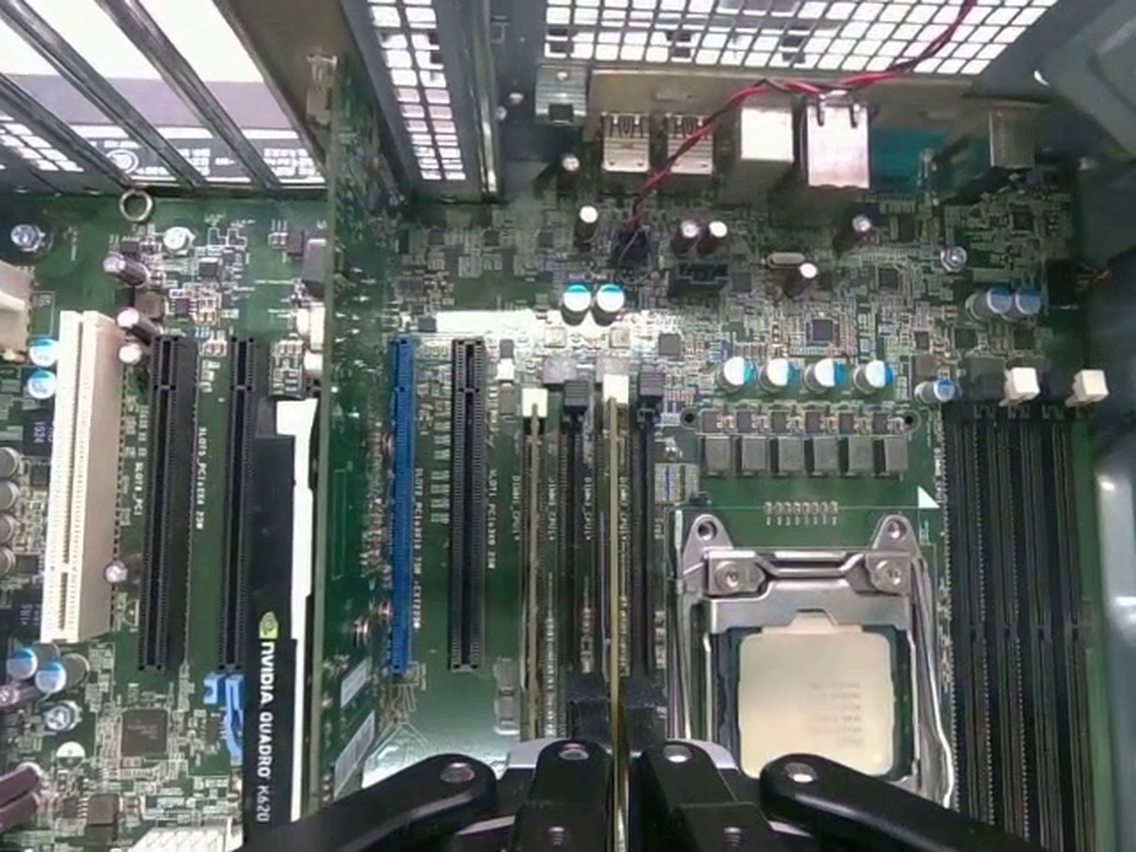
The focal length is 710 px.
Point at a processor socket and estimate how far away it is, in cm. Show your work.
Position in the image: (817, 694)
Edges: (671, 653), (932, 657)
Apparent size = sqrt((932 - 671)^2 + (657 - 653)^2) = 261 px
Actual size: about 7.5 cm
Distance = focal length * actual size / apparent size = 710 * 7.5 / 261 = 20.4 cm
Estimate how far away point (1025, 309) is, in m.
0.20
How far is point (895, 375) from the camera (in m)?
0.21
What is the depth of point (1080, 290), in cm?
21.1
